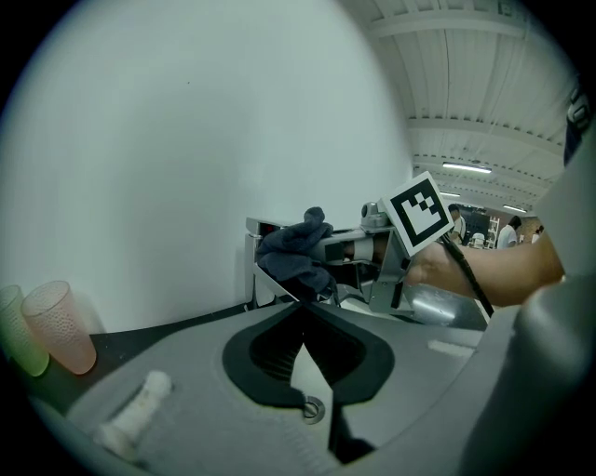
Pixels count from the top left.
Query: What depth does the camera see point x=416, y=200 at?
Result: 11.0 centimeters.
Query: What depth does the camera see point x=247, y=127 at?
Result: 19.8 centimeters.
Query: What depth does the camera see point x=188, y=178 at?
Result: 15.9 centimeters.
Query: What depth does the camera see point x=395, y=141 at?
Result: 100.4 centimeters.
